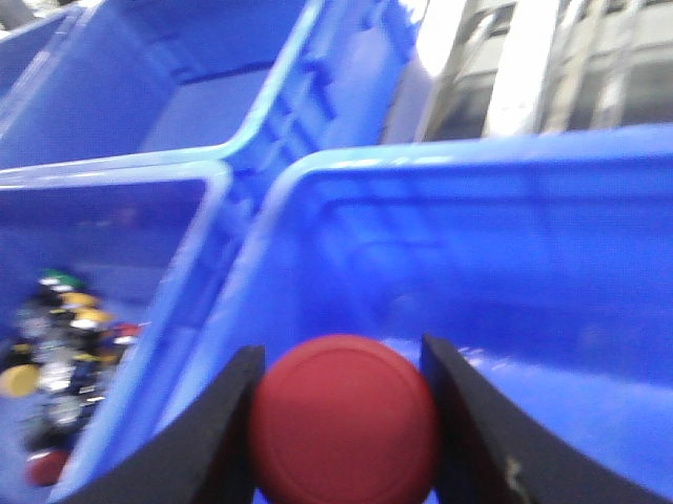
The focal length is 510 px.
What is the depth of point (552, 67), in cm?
47.7
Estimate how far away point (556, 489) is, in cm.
6.3
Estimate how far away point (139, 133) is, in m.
0.746
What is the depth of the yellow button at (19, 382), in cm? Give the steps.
True size ~ 3.2 cm
Endpoints: (19, 365), (19, 396)
Size in the image = 396 - 365 = 31 px
Depth = focal length * true size / size in the image = 510 * 3.2 / 31 = 52.6 cm
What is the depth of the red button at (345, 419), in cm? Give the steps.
True size ~ 3.3 cm
Endpoints: (251, 419), (436, 419)
Size in the image = 436 - 251 = 185 px
Depth = focal length * true size / size in the image = 510 * 3.3 / 185 = 9.1 cm
